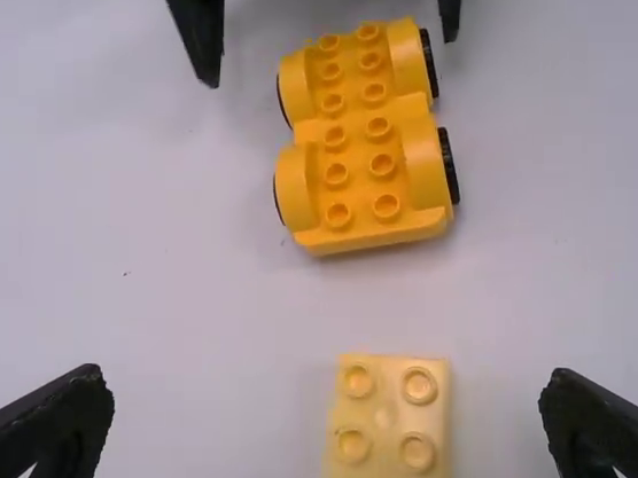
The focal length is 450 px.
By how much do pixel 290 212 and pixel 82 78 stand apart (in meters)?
0.207

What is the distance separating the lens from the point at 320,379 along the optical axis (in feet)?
0.493

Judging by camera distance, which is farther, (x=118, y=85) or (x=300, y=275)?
(x=118, y=85)

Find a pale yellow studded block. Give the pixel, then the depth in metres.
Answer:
[387,445], 0.116 metres

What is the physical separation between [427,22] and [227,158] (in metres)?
0.111

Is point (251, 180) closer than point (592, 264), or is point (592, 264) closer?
point (592, 264)

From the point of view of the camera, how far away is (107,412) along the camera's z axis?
0.096 m

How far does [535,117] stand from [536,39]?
0.039 metres

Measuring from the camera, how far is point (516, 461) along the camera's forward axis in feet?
0.404

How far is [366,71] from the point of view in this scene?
170 millimetres

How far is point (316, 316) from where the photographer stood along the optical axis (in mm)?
160

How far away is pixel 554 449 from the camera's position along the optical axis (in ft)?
0.297

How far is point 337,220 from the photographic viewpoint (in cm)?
15.0

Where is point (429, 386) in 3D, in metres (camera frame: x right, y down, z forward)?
(0.029, 0.039, 0.119)

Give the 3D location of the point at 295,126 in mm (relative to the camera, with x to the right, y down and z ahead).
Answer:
(-9, -44, 175)

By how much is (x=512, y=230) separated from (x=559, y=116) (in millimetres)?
49

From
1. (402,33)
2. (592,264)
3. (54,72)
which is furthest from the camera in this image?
(54,72)

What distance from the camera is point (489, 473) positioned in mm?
124
